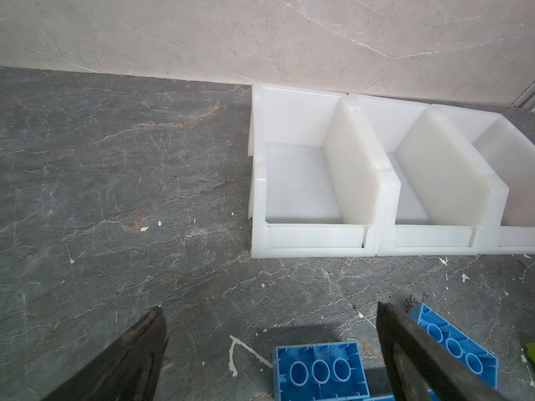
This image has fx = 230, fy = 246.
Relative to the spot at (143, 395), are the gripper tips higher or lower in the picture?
higher
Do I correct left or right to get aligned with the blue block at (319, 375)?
right
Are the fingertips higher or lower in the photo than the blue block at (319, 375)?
higher
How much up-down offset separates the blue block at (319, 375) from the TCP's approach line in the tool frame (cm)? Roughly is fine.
10 cm down
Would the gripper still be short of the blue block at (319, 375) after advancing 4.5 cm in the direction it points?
no
